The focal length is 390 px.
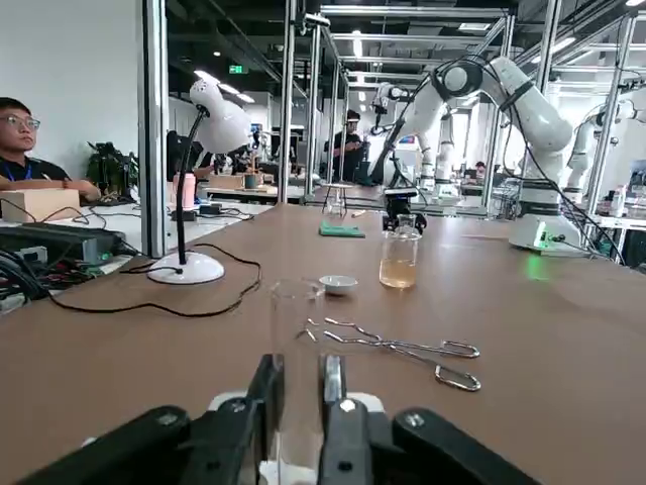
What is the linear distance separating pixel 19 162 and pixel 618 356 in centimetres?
229.0

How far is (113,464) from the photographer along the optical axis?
0.09 metres

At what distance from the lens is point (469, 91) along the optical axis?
117.6cm

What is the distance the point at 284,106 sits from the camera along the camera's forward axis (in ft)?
6.33

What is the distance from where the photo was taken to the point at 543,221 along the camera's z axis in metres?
1.17

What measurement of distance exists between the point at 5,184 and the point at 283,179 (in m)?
1.16

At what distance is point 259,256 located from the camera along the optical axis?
939 millimetres

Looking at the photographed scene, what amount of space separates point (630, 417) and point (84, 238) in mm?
895

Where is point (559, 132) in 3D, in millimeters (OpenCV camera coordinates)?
(662, -325, 1095)

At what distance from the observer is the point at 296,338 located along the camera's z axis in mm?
144

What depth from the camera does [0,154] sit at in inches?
68.69

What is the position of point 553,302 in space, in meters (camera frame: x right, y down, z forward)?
(0.424, 0.101, 0.720)

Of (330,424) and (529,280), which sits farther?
(529,280)

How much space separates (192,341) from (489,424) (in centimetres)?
34.5

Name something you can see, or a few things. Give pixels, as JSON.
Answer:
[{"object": "upright glass test tube", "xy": [297, 323]}]

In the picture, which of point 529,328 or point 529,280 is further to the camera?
point 529,280

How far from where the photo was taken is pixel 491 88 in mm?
1179
